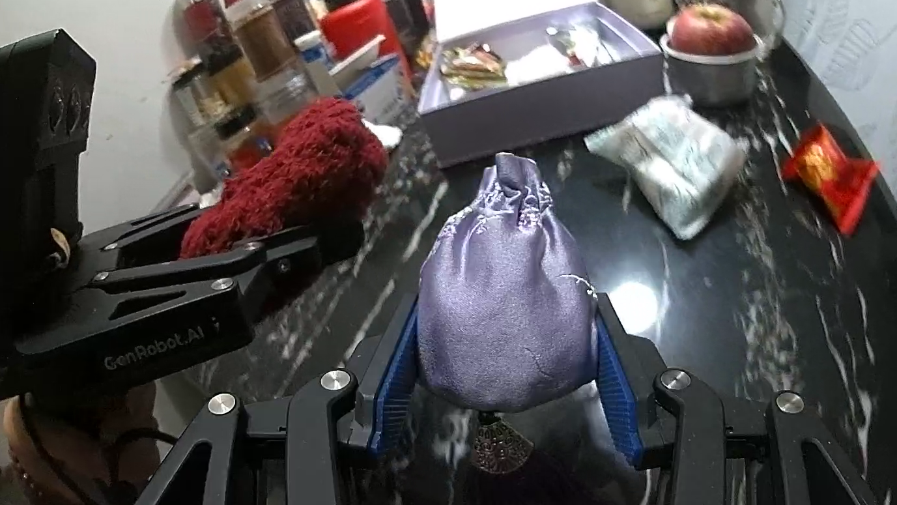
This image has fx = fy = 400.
If someone blew on the red snack packet @ [838, 178] from the side facing the middle of the photo, which way would it drift in the image, right or left? right
Dragging the mouse pointer from the lilac satin drawstring pouch @ [505, 316] to the red snack packet @ [838, 178] in this image, which way would it move, right or left? right
